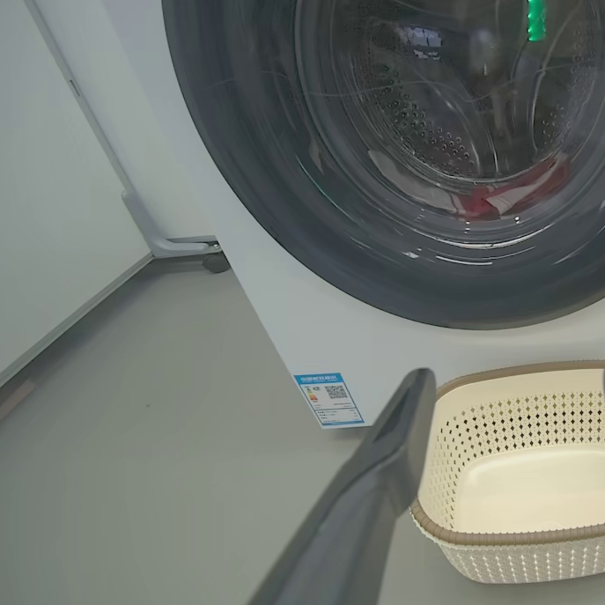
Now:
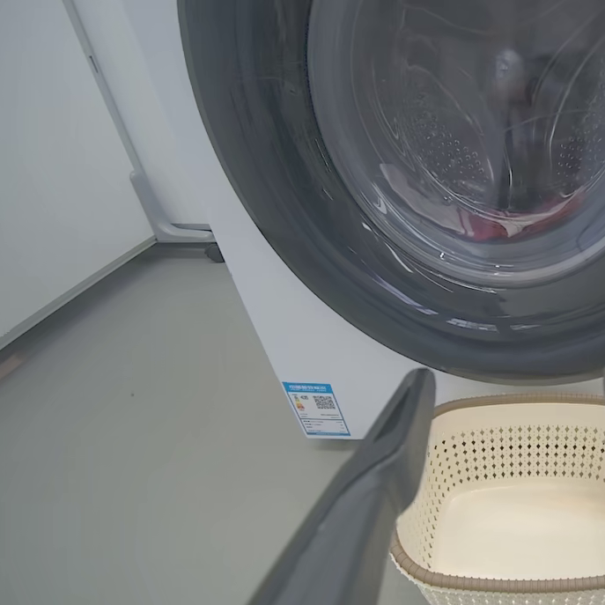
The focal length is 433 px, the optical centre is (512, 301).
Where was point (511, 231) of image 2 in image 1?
[500, 207]
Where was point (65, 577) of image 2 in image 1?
[103, 581]
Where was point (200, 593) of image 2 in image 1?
[235, 583]
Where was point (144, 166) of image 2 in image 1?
[135, 186]
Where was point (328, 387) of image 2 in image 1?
[338, 376]
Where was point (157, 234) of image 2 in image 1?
[153, 250]
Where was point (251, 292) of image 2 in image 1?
[256, 289]
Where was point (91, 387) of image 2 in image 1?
[107, 403]
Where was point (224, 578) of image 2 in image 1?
[256, 566]
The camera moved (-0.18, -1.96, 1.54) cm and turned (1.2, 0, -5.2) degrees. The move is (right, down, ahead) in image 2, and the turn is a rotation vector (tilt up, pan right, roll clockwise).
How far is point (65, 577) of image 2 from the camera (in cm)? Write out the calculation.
Same point in image 1: (103, 581)
Lens distortion: too large to triangulate
Estimated depth ≈ 45.9 cm
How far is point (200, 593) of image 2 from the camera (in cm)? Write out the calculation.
Same point in image 1: (235, 583)
Lens distortion: too large to triangulate
Estimated depth ≈ 45.1 cm
